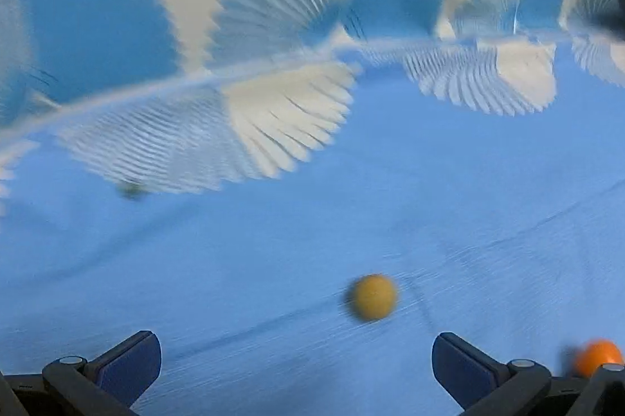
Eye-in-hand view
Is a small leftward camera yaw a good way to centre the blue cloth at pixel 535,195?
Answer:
no
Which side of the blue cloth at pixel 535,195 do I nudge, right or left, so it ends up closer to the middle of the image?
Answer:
right
